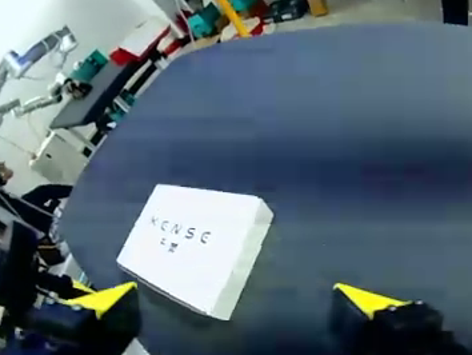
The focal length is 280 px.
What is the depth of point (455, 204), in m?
0.22
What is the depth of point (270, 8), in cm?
244.8
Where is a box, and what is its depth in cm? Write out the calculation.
Position in the image: (195, 247)
Opposite edges: (169, 297), (217, 191)
Span in pixels = √((217 − 169)² + (297 − 191)²) = 116 px
Real span ≈ 14.9 cm
Depth = focal length × real span ÷ span in pixels = 280 × 14.9 ÷ 116 = 36.0 cm
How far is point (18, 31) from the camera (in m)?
2.00
